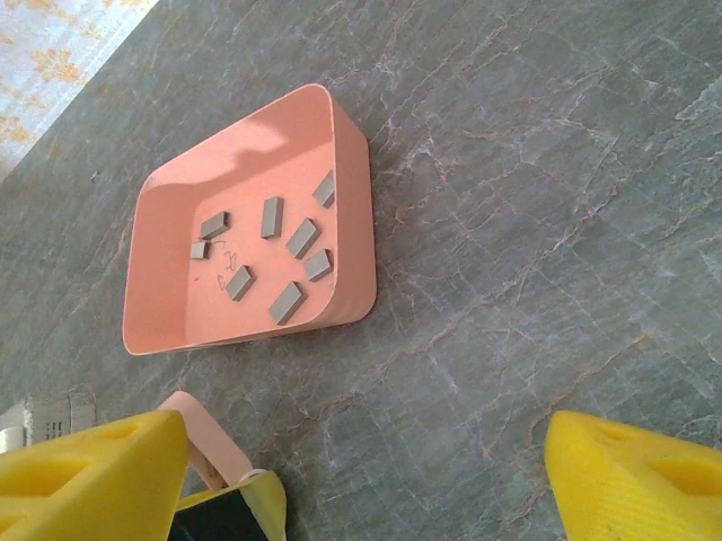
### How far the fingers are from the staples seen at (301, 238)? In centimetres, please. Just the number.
18.4

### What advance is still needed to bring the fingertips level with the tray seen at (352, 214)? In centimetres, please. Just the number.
14.0

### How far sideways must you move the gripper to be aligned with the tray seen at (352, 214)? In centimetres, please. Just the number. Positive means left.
0.7

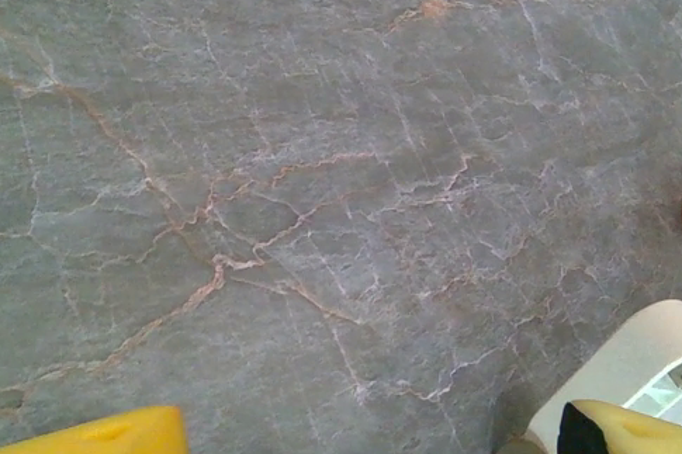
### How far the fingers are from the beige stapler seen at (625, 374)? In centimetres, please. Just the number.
7.6

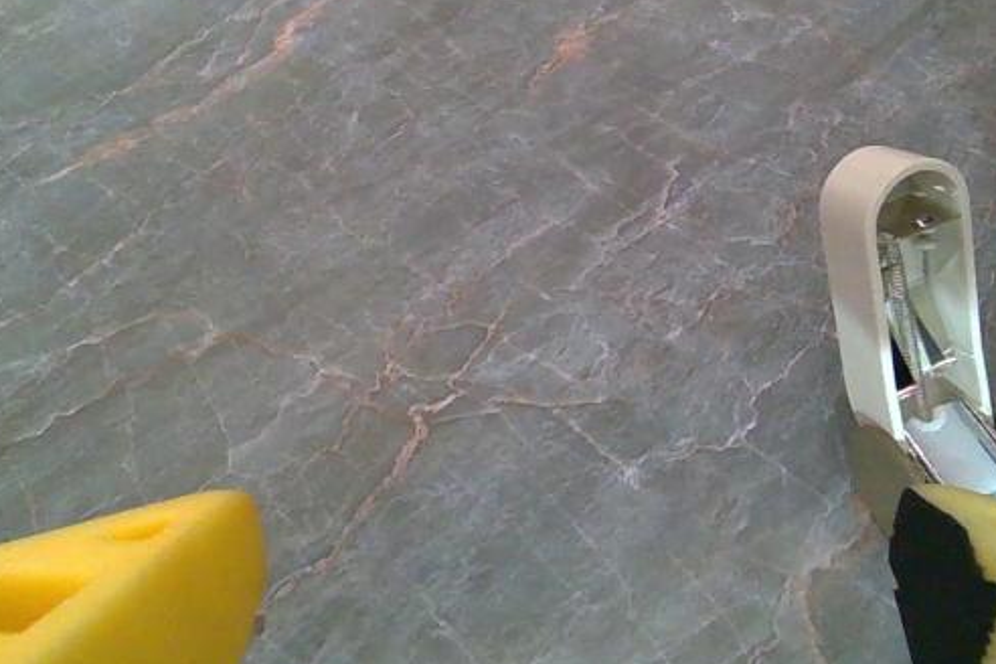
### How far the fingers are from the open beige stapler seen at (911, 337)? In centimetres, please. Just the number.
9.1

